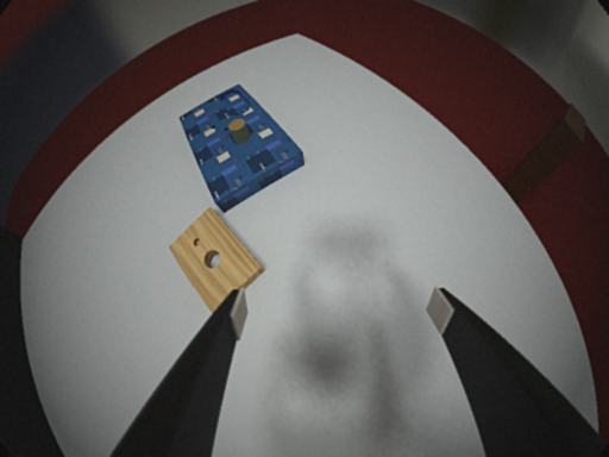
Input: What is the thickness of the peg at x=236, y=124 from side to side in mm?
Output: 19 millimeters.
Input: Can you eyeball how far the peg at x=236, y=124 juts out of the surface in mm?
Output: 23 millimeters.
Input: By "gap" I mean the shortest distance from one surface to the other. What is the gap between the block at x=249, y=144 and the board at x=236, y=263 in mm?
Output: 6 millimeters.
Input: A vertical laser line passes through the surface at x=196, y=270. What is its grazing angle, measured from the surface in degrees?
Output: 90 degrees.
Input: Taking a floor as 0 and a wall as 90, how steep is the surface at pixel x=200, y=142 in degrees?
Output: 0 degrees.
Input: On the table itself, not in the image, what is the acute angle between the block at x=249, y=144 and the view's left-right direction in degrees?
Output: 57 degrees.
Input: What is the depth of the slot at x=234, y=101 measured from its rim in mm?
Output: 7 millimeters.
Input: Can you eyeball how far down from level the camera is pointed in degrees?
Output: 68 degrees.
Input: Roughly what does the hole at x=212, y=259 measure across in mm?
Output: 18 millimeters.
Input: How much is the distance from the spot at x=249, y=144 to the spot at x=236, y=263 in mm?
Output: 133 millimeters.
